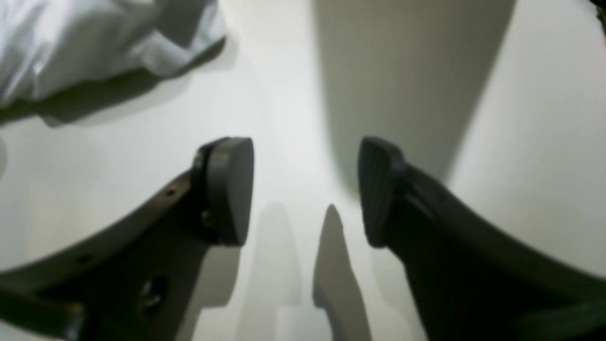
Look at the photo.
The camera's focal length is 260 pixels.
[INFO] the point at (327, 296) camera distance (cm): 15.2
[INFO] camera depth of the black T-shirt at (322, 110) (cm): no black T-shirt visible
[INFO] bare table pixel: (284, 94)
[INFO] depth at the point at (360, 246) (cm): 16.0
